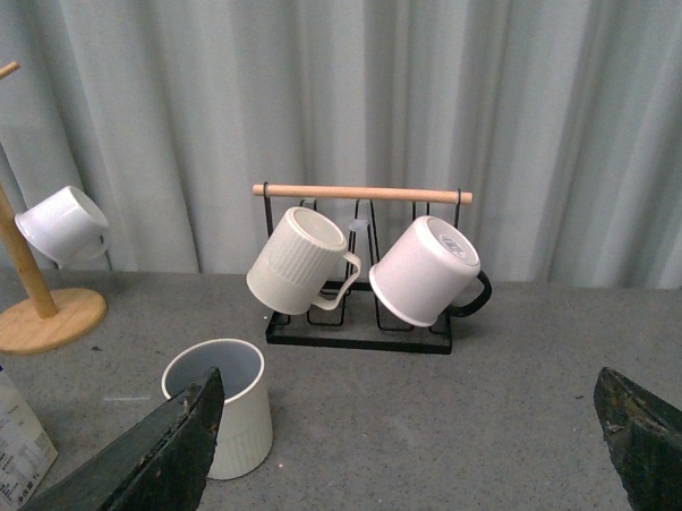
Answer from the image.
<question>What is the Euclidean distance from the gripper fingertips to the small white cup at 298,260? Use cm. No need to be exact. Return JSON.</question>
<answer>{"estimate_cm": 38}</answer>
